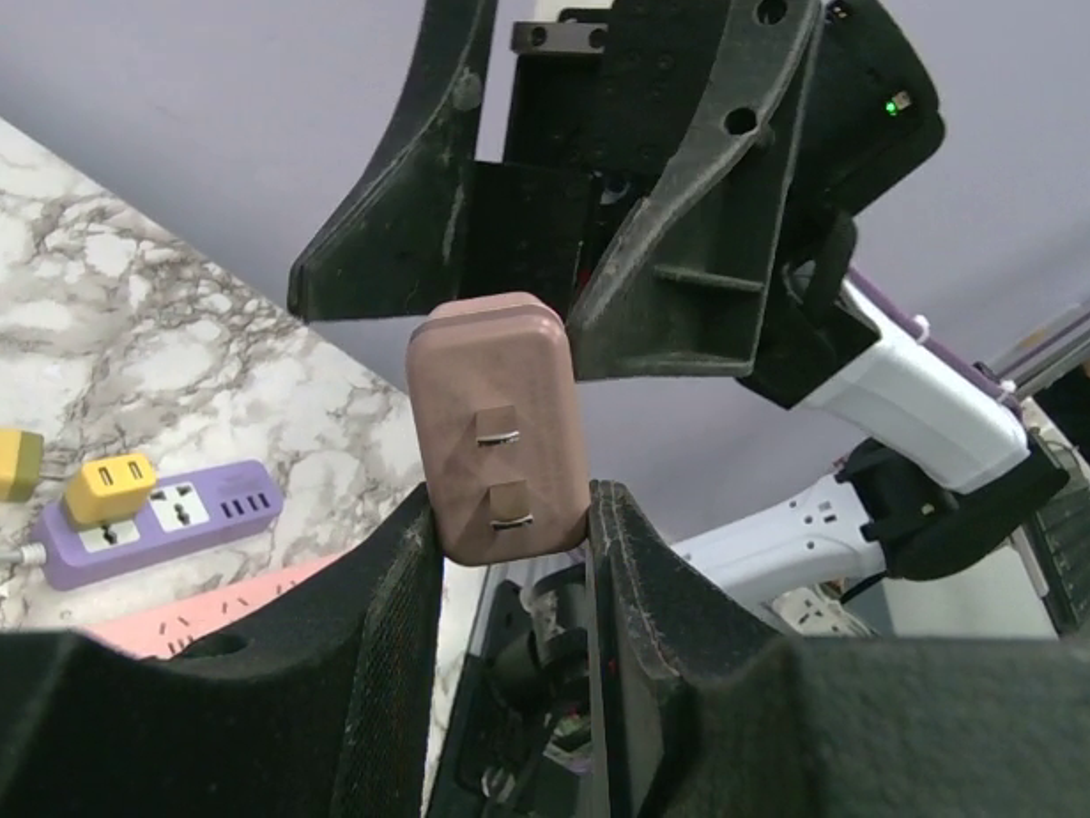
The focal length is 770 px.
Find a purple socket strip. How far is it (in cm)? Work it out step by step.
Location: (213, 507)
Edges: (46, 550), (273, 483)
Size in the image = √((273 - 46)² + (550 - 483)²) = 237 px
Actual size ≈ 15.8 cm
Distance = focal length × actual size / size in the image = 770 × 15.8 / 237 = 51.3 cm
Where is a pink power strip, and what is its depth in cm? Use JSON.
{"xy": [160, 631], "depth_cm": 47.3}
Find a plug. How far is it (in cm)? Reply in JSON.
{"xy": [114, 482], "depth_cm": 46.1}
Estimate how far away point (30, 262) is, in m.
0.609
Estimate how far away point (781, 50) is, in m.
0.189
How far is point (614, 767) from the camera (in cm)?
8.9
